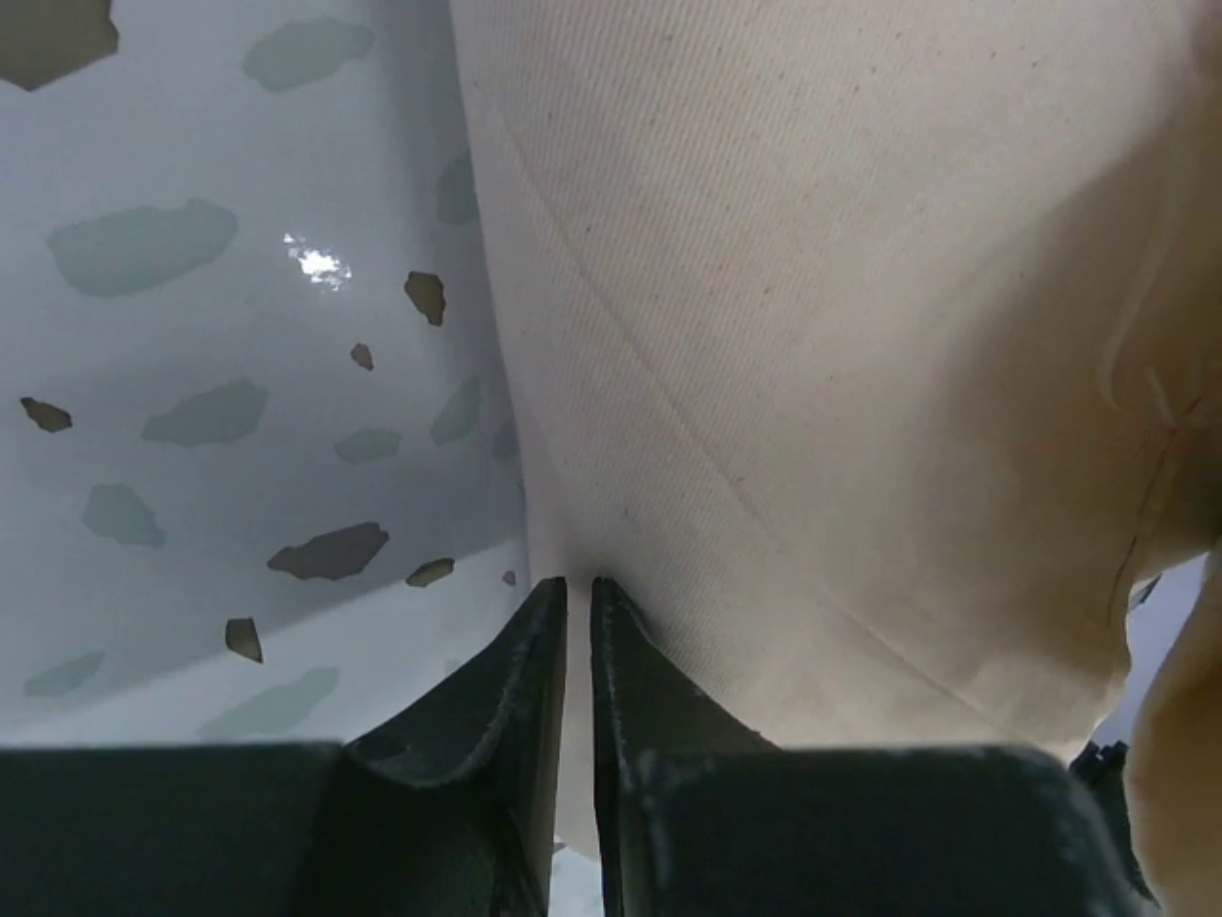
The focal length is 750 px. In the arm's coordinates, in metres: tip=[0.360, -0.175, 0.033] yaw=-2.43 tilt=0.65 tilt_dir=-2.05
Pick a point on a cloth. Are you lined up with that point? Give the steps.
Cloth: pixel (860, 276)
Spot straight below the gripper: (542, 545)
Offset right in the picture ≈ 0.051 m
Offset up in the picture ≈ 0.058 m
Picture right, in the arm's axes = (cos(yaw), sin(yaw)) = (cos(-2.43), sin(-2.43)) = (-0.757, -0.653)
Picture up, in the arm's axes = (-sin(yaw), cos(yaw)) = (0.653, -0.757)
Move = offset right × picture right + offset up × picture up = 0.051 × (-0.757, -0.653) + 0.058 × (0.653, -0.757) = (-0.001, -0.077) m
Target = tip + move = (0.360, -0.175) + (-0.001, -0.077) = (0.359, -0.252) m
Length of the move = √((-0.001)² + (-0.077)²) = 0.077 m
Lined up (within 0.02 m)? 0.077 ≥ 0.02, so no
